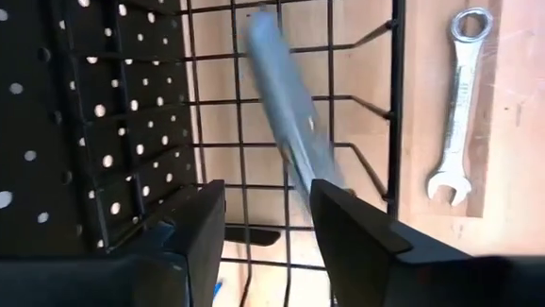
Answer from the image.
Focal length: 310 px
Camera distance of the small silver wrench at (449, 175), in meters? It's roughly 0.199 m from the lens.
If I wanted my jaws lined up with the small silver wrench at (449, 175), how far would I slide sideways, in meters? Should be 0.123 m right.
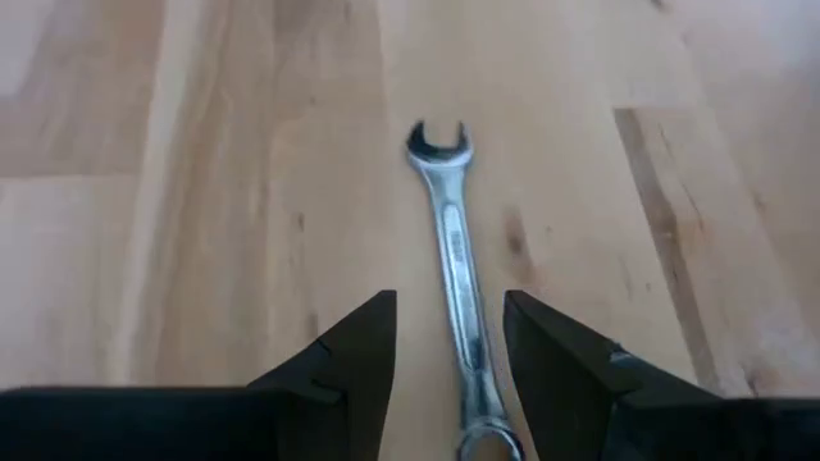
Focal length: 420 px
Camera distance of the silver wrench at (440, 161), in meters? It's roughly 0.150 m from the lens.
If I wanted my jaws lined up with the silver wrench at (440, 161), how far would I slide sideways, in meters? Should be 0.001 m left.
